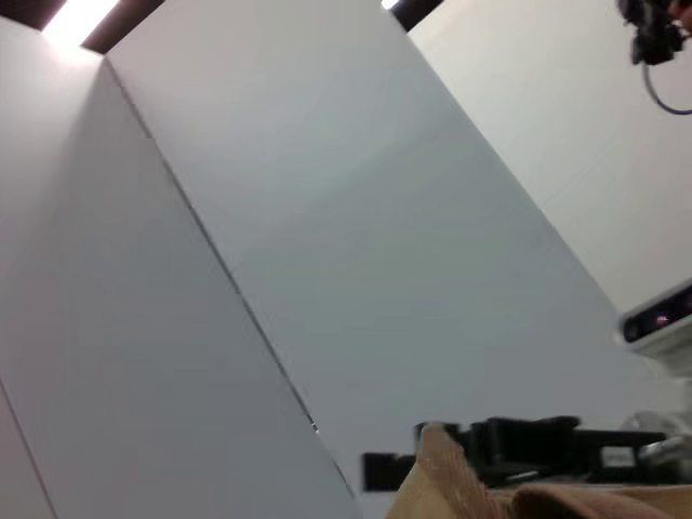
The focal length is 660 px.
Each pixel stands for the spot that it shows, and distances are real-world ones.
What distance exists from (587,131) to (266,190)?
106.9 centimetres

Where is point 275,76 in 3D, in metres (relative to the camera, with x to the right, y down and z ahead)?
(-0.092, -0.271, 0.961)

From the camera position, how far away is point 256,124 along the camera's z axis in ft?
3.143

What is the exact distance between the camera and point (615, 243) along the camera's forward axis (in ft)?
5.332

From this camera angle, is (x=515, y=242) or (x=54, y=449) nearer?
(x=54, y=449)

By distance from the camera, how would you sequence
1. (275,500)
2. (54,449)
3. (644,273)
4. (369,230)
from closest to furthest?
(54,449), (275,500), (369,230), (644,273)

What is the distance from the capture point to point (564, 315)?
0.811 m

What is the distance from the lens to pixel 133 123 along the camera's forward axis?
0.979 metres

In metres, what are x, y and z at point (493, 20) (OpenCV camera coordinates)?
(0.420, -0.658, 1.801)

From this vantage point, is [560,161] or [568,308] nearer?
[568,308]

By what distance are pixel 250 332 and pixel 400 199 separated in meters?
0.272

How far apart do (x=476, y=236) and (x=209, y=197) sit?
0.387 metres

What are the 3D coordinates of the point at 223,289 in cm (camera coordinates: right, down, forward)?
(-15.9, 3.7, 90.6)

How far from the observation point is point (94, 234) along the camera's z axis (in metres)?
0.745

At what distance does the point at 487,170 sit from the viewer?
0.868 metres

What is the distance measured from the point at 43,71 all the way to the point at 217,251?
12.56 inches

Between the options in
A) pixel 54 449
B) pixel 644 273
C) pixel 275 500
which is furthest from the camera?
pixel 644 273

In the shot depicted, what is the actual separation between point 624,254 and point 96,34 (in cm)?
170.7

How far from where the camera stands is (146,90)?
1007 millimetres

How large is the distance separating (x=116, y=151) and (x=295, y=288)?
11.95 inches

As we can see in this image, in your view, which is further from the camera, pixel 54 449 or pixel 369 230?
pixel 369 230

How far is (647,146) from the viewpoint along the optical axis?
1.638 metres

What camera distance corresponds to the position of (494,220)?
853 mm
